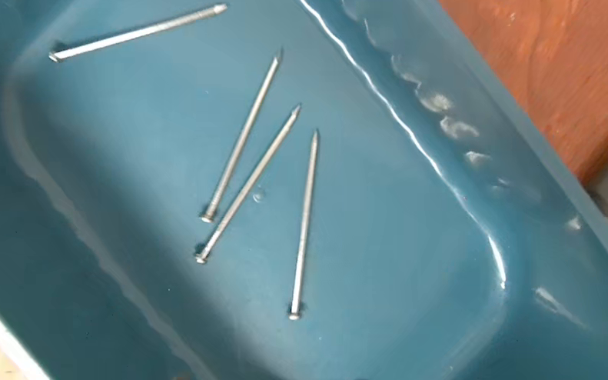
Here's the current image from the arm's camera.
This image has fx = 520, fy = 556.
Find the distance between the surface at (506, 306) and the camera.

0.233 m

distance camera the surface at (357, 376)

0.235 m

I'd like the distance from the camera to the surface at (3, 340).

0.156 m

